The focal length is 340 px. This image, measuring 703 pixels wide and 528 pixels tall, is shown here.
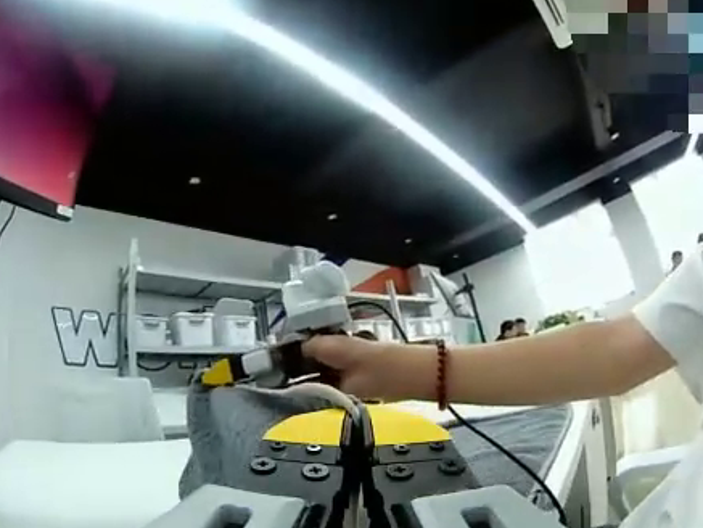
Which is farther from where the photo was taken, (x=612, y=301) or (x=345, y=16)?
(x=612, y=301)

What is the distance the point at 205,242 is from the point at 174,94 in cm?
161.4

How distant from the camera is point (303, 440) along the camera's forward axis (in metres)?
0.08

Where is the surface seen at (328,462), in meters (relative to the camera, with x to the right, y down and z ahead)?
(-0.006, 0.049, 0.074)

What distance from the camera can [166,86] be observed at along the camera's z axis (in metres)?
1.66

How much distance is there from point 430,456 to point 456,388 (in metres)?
0.23

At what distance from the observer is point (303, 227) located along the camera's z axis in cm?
350.4

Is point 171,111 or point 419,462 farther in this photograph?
point 171,111

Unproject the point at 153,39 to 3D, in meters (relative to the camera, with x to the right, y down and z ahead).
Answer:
(-1.102, -1.236, 1.342)

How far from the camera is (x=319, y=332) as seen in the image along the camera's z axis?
0.36 meters

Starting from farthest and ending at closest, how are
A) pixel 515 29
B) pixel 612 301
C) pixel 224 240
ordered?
pixel 612 301 → pixel 224 240 → pixel 515 29

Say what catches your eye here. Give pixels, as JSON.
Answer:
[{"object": "white shirt", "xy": [692, 461]}, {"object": "grey towel", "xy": [229, 437]}, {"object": "white table", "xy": [41, 506]}]

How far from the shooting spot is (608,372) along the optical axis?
0.778 ft

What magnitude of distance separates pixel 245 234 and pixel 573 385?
3.39 metres

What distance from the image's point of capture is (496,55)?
1921mm

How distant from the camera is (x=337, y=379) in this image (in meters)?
0.33

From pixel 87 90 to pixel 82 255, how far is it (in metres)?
1.34

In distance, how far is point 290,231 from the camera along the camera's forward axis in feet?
11.46
